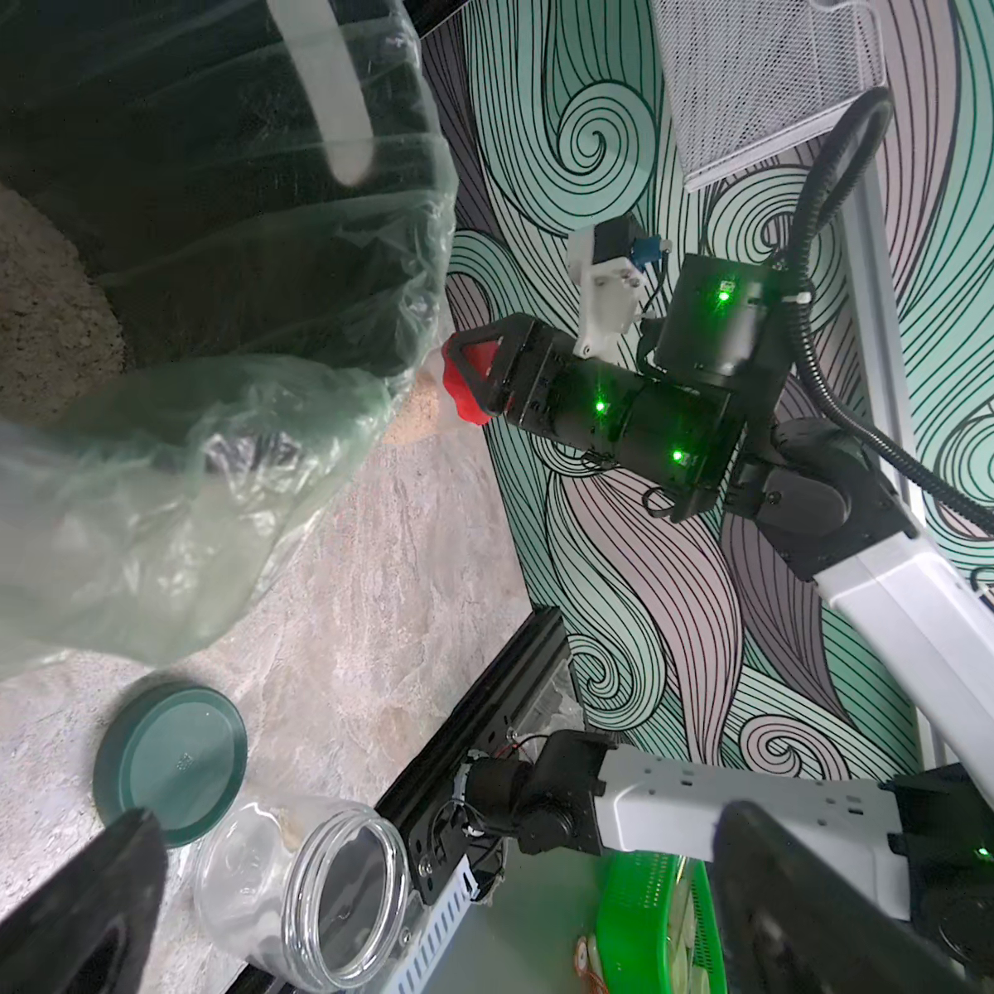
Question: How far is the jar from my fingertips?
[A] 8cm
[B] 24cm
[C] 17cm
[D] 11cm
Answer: B

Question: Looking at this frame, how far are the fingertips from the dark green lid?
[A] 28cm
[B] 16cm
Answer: A

